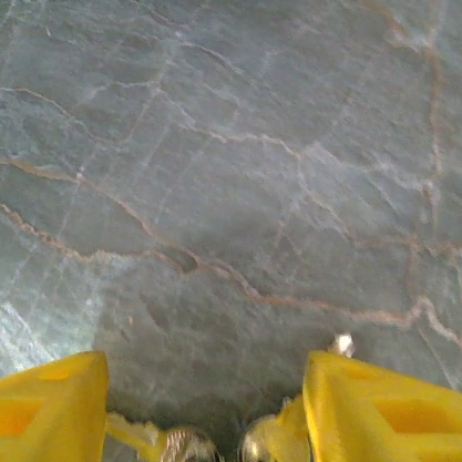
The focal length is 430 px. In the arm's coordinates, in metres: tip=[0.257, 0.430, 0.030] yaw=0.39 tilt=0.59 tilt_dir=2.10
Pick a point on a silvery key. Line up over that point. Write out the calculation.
Silvery key: at (190, 453)
Where the gripper would land: (210, 361)
Gap right in the picture ≈ -0.005 m
Gap up in the picture ≈ -0.020 m
Picture right, in the arm's axes = (cos(yaw), sin(yaw)) = (cos(0.39), sin(0.39)) = (0.925, 0.380)
Picture up, in the arm's axes = (-sin(yaw), cos(yaw)) = (-0.380, 0.925)
Move = gap right * picture right + gap up * picture up = -0.005 * (0.925, 0.380) + (-0.020) * (-0.380, 0.925) = (0.003, -0.020) m
Goal = tip + move = (0.257, 0.430) + (0.003, -0.020) = (0.260, 0.410) m
Length of the move = sqrt(0.003^2 + (-0.020)^2) = 0.02022 m
Lined up before moving (within 0.02 m)? 0.02022 >= 0.02, so no
